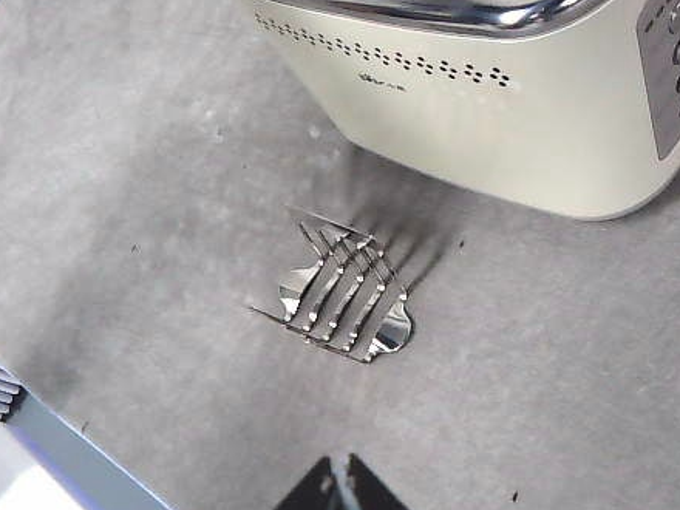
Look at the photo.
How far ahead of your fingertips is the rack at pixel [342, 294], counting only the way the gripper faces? Approximately 358 mm.
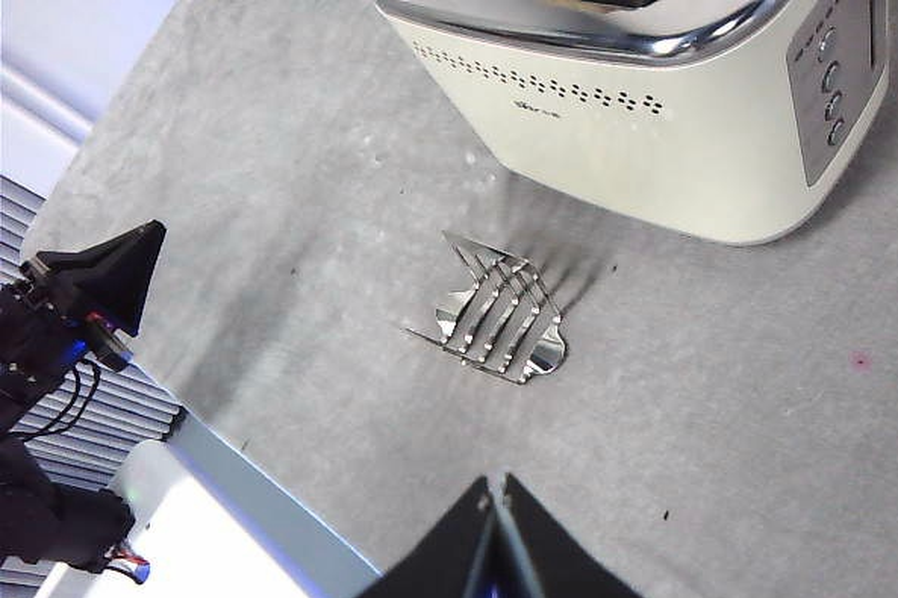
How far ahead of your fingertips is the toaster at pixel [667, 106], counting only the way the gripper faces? Approximately 219 mm.
